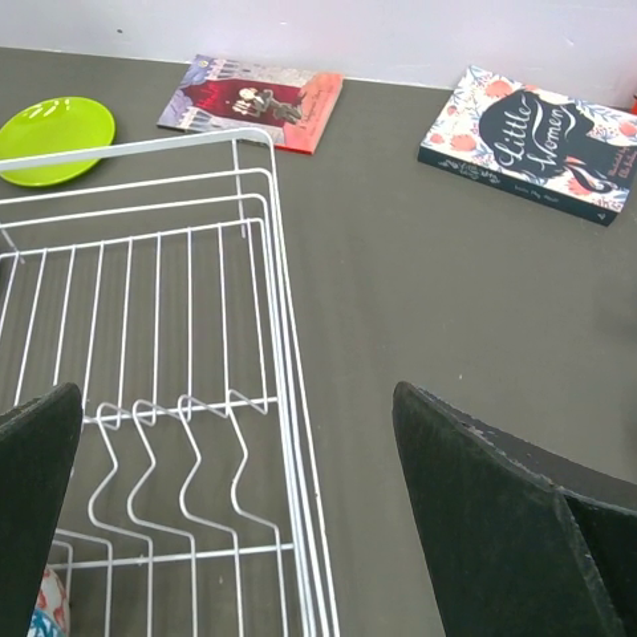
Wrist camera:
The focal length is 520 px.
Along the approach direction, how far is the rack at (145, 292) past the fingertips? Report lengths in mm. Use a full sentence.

Along where the gripper points, the separation between its tips and the rack at (145, 292) is 268 mm.

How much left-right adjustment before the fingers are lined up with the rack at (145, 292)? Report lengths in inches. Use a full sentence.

The arm's lateral step to align the jaws with the rack at (145, 292) is 3.8 in to the left.

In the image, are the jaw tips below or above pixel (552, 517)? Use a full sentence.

The jaw tips appear above pixel (552, 517) in the image.

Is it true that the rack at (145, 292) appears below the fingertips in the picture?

No.

